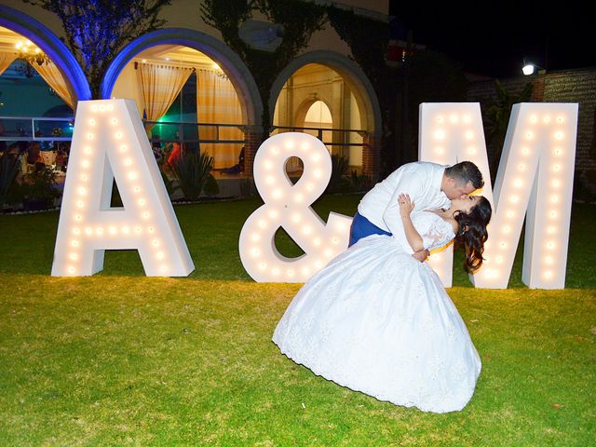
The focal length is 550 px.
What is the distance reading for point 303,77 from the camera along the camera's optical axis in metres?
23.9

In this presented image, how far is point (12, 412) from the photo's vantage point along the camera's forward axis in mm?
3420

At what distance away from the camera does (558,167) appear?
6.04m

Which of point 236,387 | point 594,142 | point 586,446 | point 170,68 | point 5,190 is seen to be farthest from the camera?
point 170,68

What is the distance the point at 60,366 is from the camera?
4.09 metres

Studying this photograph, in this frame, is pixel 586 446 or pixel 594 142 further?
pixel 594 142

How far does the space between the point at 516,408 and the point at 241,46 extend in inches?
558

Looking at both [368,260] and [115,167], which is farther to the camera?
[115,167]

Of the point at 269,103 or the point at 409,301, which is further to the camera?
the point at 269,103

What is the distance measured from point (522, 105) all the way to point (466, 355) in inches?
140

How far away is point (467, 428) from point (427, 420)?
0.24m

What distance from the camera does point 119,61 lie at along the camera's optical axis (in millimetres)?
13922

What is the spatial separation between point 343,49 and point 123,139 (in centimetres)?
1342

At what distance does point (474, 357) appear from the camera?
3.73 m

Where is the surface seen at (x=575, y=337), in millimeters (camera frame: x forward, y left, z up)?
(4793, -2428, -1000)

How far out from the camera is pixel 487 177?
19.9ft

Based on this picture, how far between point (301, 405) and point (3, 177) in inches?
392

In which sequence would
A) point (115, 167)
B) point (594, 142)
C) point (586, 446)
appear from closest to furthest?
point (586, 446) → point (115, 167) → point (594, 142)

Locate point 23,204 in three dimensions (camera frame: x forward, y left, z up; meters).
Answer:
(11.73, 5.89, 0.41)

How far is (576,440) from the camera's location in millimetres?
3205

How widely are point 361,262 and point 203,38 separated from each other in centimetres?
1294

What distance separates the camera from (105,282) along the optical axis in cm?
634

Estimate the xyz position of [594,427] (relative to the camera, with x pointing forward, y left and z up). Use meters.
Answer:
(3.36, -1.82, -1.26)
